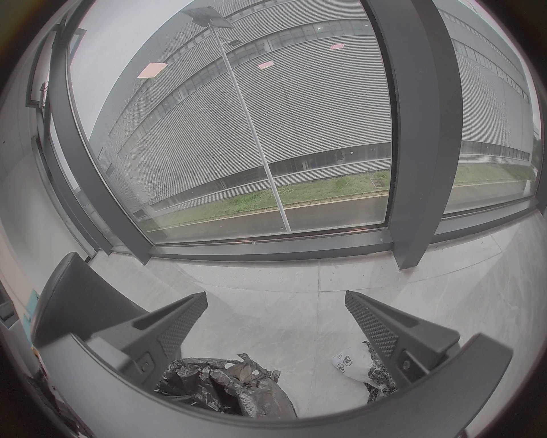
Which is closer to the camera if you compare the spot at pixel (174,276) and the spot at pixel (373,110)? The spot at pixel (373,110).
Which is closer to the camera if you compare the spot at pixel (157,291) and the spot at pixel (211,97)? The spot at pixel (211,97).
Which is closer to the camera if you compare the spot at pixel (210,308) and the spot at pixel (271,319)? The spot at pixel (271,319).
